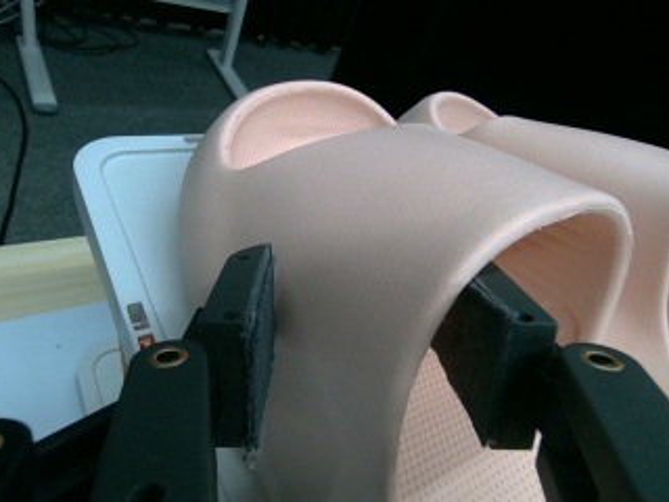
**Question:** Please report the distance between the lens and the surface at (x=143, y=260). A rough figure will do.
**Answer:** 15 cm

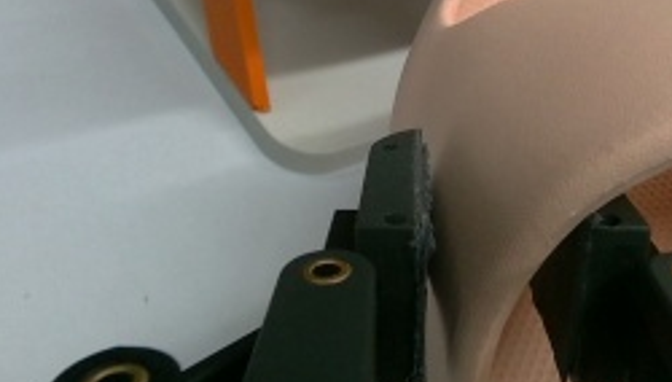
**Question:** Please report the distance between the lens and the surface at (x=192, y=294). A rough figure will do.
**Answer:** 20 cm

